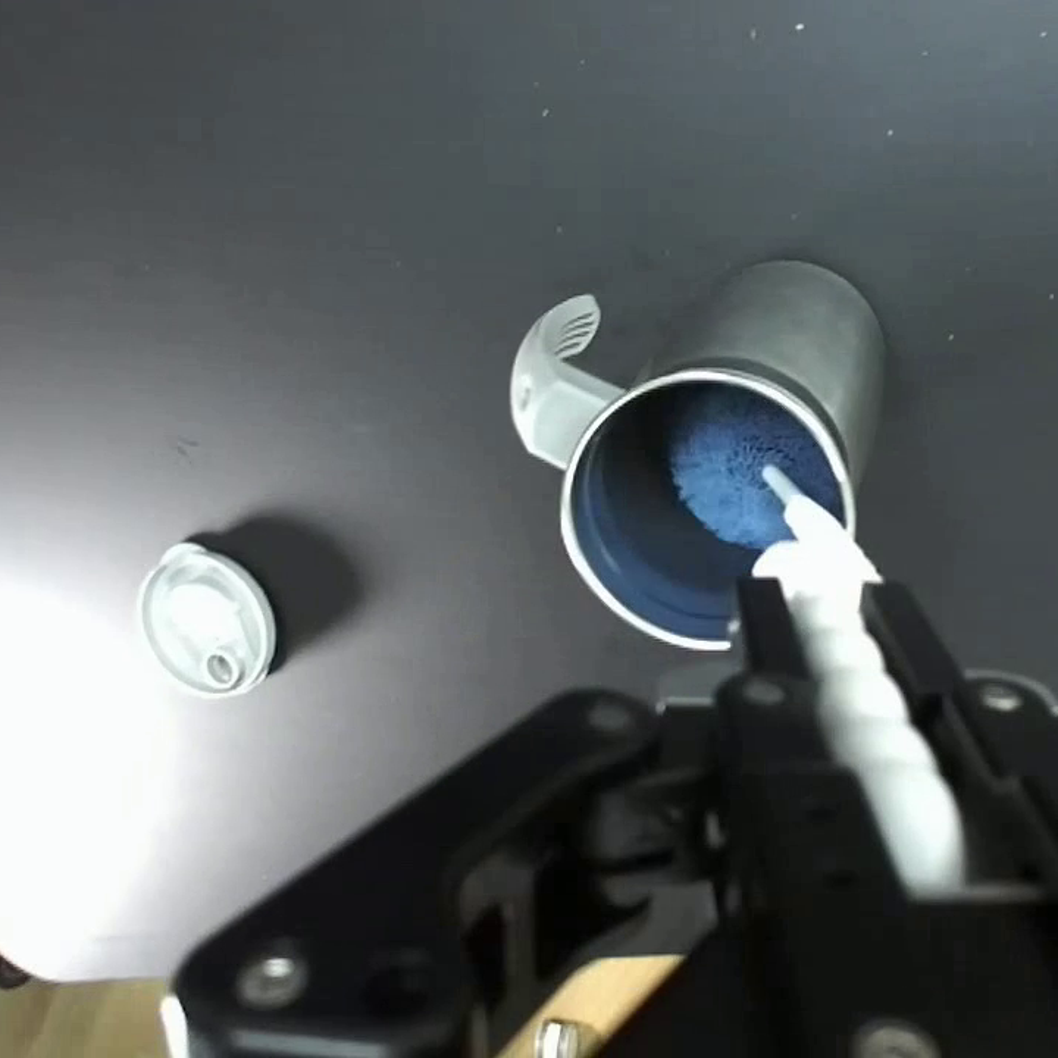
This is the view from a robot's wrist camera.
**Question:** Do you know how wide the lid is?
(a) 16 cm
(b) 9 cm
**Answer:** b

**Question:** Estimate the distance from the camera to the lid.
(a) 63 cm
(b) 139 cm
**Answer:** a

